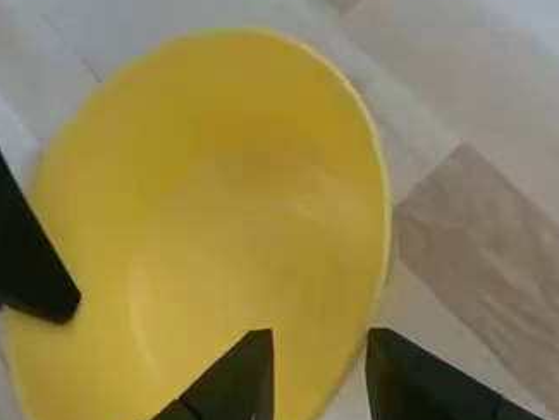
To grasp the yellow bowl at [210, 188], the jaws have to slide left.
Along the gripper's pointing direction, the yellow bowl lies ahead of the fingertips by 8 cm.
